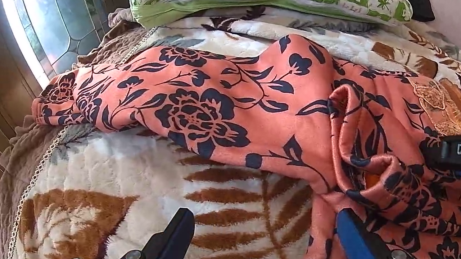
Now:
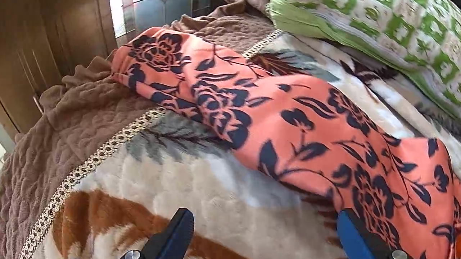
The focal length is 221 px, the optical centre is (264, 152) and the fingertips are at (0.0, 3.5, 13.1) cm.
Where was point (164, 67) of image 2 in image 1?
[65, 99]
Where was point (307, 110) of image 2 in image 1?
[141, 73]
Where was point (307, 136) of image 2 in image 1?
[132, 89]
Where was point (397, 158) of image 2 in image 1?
[252, 71]
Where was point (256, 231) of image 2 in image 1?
[121, 175]
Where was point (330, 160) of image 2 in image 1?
[146, 96]
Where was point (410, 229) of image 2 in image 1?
[265, 122]
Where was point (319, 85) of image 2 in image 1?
[154, 52]
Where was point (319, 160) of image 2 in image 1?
[136, 99]
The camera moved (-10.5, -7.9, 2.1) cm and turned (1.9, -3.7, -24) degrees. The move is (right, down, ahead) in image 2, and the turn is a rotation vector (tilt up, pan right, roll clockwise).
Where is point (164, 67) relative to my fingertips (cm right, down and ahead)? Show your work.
Same point in image 1: (65, 99)
Lens distortion: too large to triangulate
Depth by eye ≈ 20.8 cm
Right of the camera ≈ -10.8 cm
Down from the camera ≈ -9.1 cm
Offset = (right, down, depth) - fingertips = (-10.8, -9.1, 20.8) - (0.0, 3.5, 13.1) = (-10.8, -12.6, 7.7) cm
Between the fingers? no
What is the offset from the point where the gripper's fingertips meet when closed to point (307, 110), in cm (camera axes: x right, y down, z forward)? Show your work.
Same point in image 1: (141, 73)
Lens distortion: too large to triangulate
Depth by eye ≈ 17.5 cm
Right of the camera ≈ 3.6 cm
Down from the camera ≈ -3.5 cm
Offset = (right, down, depth) - fingertips = (3.6, -3.5, 17.5) - (0.0, 3.5, 13.1) = (3.6, -7.0, 4.4) cm
Between the fingers? no
